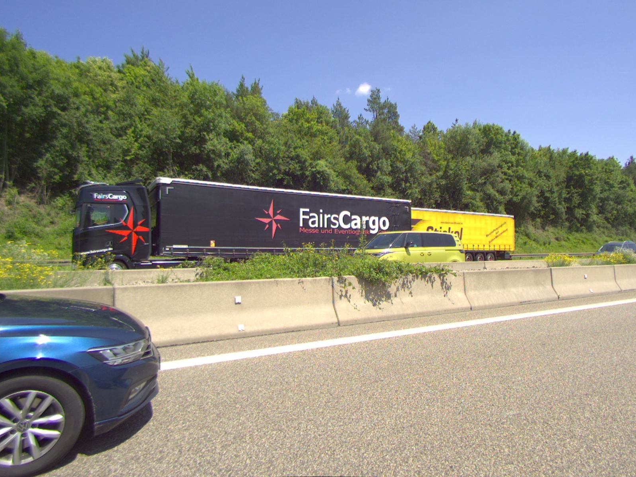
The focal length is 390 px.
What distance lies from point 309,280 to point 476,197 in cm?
4921

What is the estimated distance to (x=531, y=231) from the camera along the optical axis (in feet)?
182

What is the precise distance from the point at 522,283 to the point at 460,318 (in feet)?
11.9

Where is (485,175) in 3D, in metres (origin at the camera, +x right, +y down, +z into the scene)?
(23.58, -8.45, 54.73)

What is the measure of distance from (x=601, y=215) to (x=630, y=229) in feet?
33.6

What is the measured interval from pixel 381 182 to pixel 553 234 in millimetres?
32014

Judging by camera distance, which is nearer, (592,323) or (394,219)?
(592,323)

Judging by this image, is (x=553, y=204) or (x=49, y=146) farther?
(x=553, y=204)

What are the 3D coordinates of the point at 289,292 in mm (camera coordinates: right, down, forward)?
(-472, 890, 6652)

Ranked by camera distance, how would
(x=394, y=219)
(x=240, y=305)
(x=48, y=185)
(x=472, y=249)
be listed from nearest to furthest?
(x=240, y=305)
(x=472, y=249)
(x=394, y=219)
(x=48, y=185)

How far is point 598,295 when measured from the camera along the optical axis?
10.8 metres

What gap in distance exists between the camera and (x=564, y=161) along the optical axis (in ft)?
216

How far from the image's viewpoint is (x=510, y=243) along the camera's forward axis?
110 feet

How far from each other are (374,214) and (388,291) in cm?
1393

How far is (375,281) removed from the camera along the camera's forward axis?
760 centimetres

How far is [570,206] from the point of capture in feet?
207

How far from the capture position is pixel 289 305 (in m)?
6.63

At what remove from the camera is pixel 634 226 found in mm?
76281

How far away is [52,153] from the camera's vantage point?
96.6ft

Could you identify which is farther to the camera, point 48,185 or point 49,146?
point 48,185

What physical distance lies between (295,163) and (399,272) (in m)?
32.1

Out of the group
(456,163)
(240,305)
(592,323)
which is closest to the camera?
(240,305)

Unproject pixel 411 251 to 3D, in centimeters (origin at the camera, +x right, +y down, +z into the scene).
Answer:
(332, 42, 1388)
